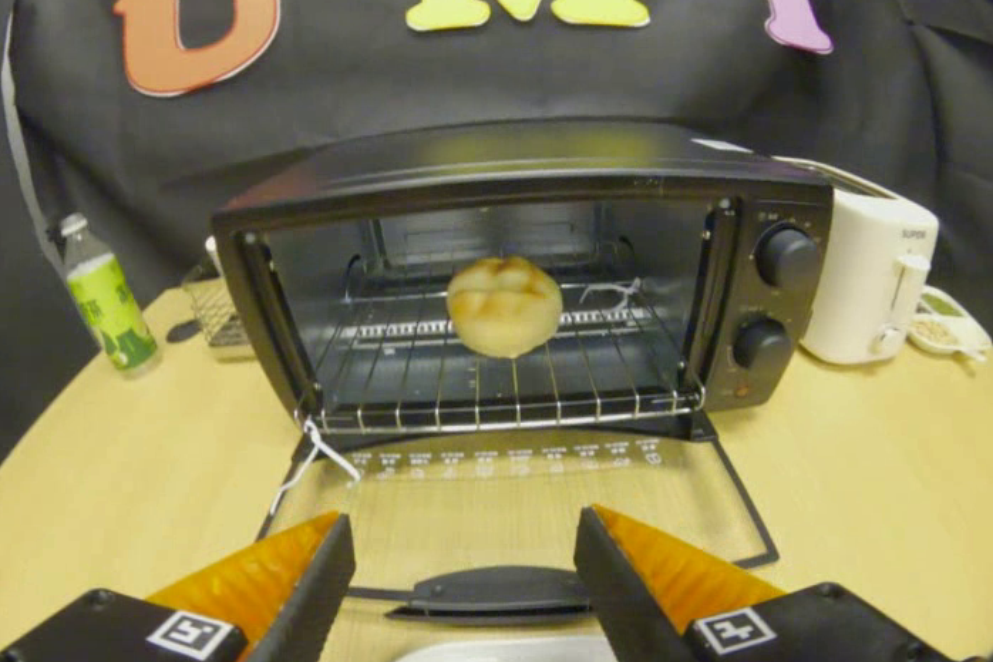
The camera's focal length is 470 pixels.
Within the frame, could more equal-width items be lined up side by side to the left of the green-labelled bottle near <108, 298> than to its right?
no
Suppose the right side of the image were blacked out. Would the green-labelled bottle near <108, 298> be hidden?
no
